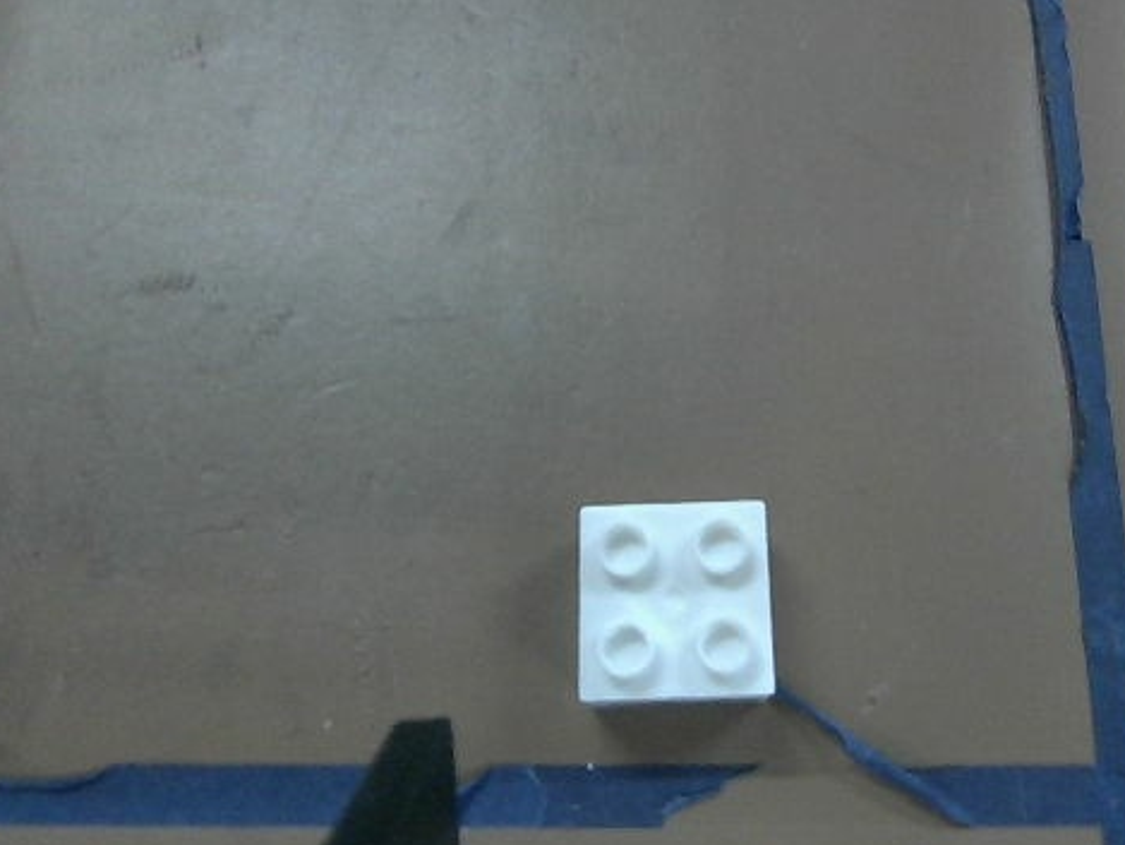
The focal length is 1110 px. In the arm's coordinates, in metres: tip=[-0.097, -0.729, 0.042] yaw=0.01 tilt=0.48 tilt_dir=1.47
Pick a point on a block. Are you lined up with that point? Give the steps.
Block: pixel (670, 574)
Where the gripper would land: (765, 757)
Offset right in the image ≈ -0.017 m
Offset up in the image ≈ 0.027 m
Image right, in the arm's axes = (cos(yaw), sin(yaw)) = (cos(0.01), sin(0.01)) = (1.000, 0.010)
Image up, in the arm's axes = (-sin(yaw), cos(yaw)) = (-0.010, 1.000)
Move = offset right × image right + offset up × image up = -0.017 × (1.000, 0.010) + 0.027 × (-0.010, 1.000) = (-0.017, 0.027) m
Target = tip + move = (-0.097, -0.729) + (-0.017, 0.027) = (-0.114, -0.702) m
Distance to move = √((-0.017)² + 0.027²) = 0.032 m
Lined up (within 0.02 m)? 0.032 ≥ 0.02, so no
